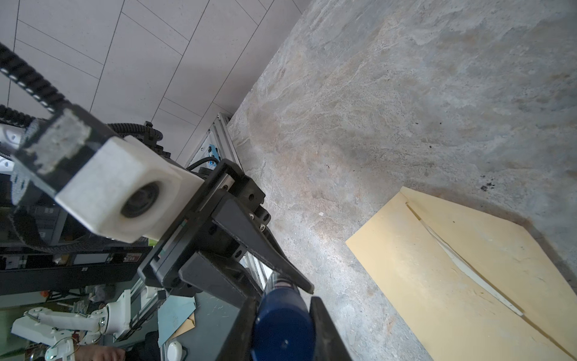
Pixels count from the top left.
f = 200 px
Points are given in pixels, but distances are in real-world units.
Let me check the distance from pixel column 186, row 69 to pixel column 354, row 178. Looks like 52.5 centimetres.
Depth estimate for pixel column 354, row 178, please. The depth is 34.5 centimetres.
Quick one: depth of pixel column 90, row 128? I'd estimate 7.4 centimetres.
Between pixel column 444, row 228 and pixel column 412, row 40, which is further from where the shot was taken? It's pixel column 412, row 40.
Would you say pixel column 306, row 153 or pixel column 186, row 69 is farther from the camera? Pixel column 186, row 69 is farther.
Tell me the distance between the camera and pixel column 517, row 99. 23.5 centimetres from the camera.
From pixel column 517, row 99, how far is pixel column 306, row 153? Somewhere around 28.6 centimetres.
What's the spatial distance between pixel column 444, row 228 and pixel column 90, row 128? Close to 34.1 centimetres.
